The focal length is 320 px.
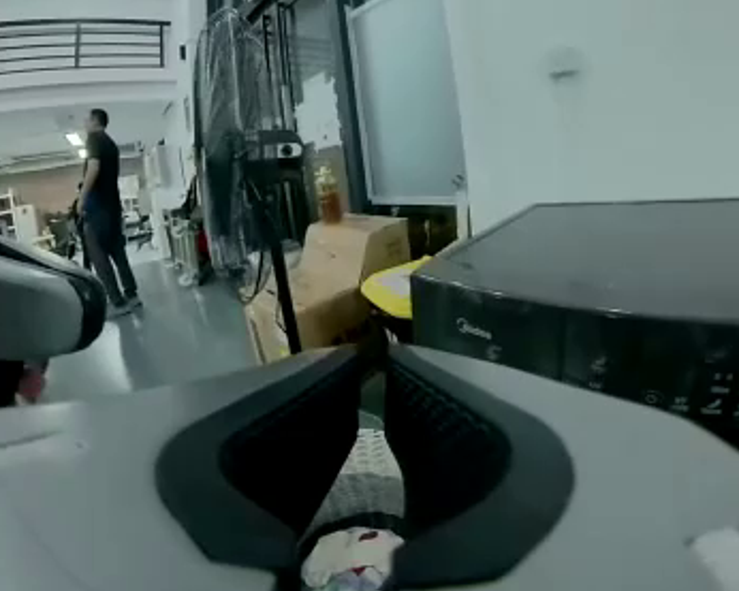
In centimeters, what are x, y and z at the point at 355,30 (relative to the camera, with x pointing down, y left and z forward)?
(-152.6, 9.5, 146.9)

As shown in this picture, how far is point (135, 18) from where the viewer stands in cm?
278.8

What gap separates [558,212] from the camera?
1.917 ft

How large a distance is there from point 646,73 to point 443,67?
948 mm

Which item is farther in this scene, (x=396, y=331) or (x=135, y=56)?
(x=135, y=56)

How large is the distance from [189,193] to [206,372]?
8.545ft

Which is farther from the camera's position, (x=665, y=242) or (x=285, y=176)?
(x=285, y=176)

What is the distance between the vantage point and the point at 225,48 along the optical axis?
23.89 inches

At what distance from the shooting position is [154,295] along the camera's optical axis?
294.4cm

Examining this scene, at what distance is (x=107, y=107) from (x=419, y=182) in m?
4.728

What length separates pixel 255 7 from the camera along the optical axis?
1.895 m

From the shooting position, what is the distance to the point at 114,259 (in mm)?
2556

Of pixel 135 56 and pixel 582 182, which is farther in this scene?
pixel 135 56

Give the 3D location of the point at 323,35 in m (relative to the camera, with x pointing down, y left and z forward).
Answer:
(-1.682, 0.327, 1.657)

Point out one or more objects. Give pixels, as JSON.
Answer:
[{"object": "basket", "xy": [347, 589]}]

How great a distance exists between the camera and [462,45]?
0.826m

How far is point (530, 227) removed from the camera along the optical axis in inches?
20.55

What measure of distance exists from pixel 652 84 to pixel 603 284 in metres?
0.740
